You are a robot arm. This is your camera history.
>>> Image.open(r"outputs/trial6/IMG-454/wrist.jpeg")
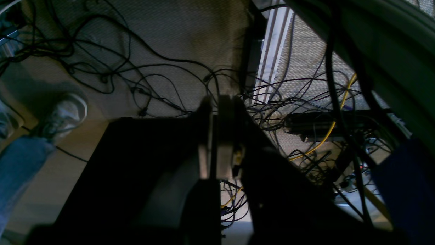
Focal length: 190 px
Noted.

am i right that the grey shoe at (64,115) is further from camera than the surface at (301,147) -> no
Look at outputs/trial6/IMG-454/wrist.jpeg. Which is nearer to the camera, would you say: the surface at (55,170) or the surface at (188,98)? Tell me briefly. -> That would be the surface at (188,98).
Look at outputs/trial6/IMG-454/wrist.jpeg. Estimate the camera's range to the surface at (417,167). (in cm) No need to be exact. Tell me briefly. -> I'd say 14 cm.
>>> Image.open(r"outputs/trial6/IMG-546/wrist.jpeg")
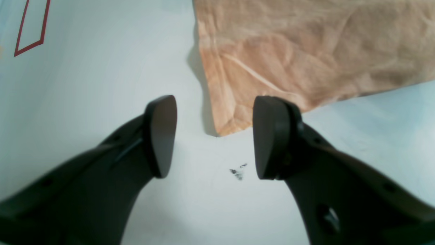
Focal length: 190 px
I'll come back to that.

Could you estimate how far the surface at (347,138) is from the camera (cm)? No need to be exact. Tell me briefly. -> 17 cm.
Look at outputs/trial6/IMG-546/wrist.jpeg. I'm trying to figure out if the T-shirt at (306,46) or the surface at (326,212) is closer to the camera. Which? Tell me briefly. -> The surface at (326,212) is the nearer one.
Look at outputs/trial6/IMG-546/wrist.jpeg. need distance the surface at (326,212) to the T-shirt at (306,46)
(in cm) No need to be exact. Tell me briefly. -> Approximately 17 cm.
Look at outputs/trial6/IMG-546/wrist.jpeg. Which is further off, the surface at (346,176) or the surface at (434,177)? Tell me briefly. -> It would be the surface at (434,177).
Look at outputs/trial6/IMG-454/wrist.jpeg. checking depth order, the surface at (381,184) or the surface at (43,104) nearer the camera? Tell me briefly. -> I'd say the surface at (381,184).
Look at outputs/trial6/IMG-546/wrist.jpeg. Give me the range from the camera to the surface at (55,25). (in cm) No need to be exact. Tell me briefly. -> It's roughly 34 cm from the lens.
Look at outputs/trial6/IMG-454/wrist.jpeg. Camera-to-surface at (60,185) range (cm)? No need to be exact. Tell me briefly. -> Around 117 cm.
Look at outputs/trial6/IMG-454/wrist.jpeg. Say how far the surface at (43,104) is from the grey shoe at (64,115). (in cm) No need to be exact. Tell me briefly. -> ~16 cm
